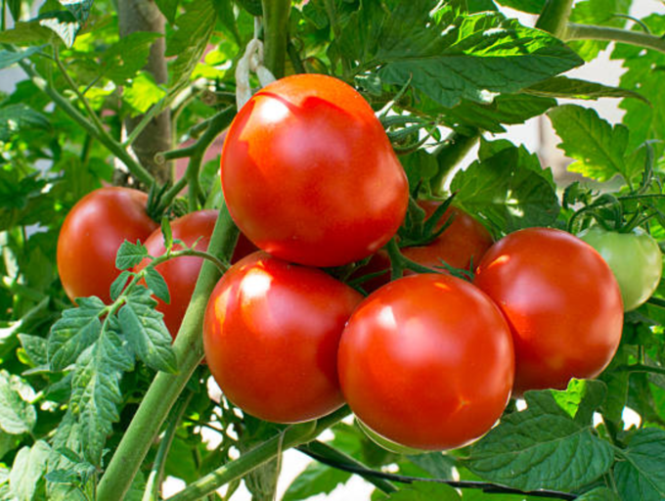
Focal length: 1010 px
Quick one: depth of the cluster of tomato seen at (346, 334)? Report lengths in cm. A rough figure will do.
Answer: 39 centimetres
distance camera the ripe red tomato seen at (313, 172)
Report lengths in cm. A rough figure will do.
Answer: 39 centimetres
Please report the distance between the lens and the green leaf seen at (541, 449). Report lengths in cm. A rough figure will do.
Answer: 42 centimetres
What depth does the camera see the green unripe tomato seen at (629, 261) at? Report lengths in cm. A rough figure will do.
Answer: 47 centimetres
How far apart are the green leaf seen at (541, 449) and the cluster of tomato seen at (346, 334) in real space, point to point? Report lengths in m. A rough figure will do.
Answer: 0.10 metres
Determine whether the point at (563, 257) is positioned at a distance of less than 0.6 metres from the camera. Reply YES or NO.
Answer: YES
